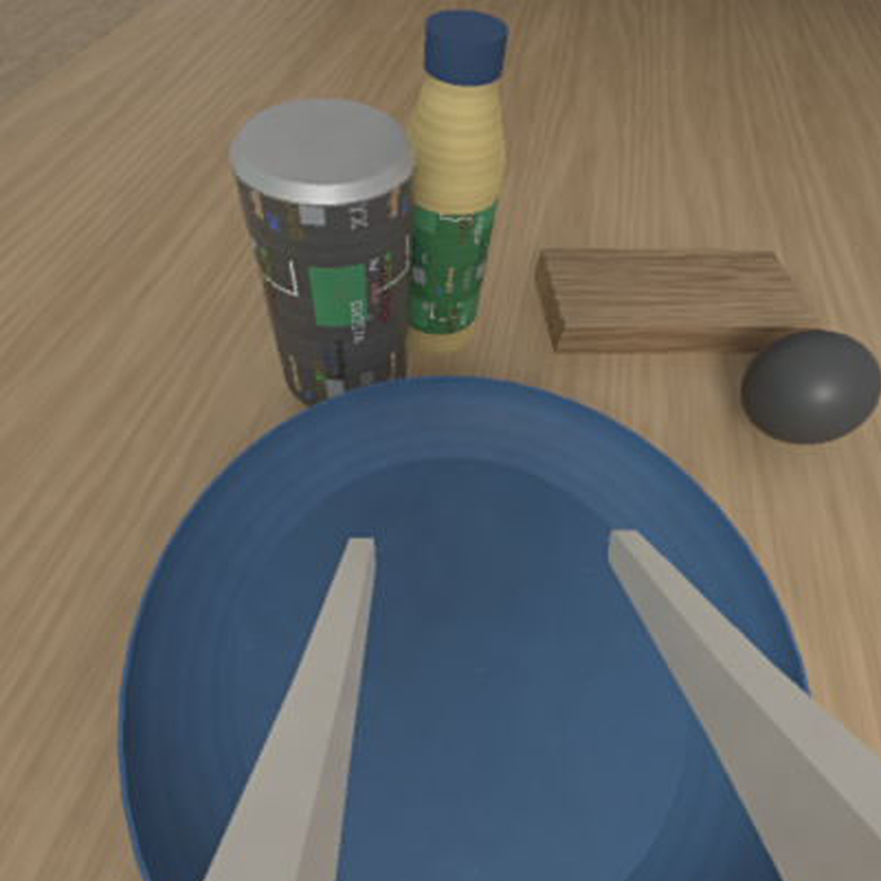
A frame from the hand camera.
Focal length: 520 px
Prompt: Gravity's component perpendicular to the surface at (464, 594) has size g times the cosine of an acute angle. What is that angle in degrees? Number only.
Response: 0

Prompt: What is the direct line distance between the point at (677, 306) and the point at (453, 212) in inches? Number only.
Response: 6.0

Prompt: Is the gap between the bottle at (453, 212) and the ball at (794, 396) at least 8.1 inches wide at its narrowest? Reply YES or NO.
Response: NO

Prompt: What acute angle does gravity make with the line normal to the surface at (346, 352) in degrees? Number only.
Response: 90

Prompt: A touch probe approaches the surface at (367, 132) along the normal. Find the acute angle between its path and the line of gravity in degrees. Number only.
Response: 0

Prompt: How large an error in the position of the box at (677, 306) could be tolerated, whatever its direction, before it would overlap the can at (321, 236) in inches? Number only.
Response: 3.4

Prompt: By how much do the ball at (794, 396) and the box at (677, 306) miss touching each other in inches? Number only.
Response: 0.9

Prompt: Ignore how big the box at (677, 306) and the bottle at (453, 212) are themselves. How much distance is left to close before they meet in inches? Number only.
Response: 1.8

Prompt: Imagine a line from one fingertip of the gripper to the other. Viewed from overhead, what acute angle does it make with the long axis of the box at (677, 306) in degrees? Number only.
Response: 2

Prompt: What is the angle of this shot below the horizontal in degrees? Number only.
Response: 56

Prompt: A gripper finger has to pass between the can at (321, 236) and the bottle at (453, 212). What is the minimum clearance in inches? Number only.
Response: 0.3

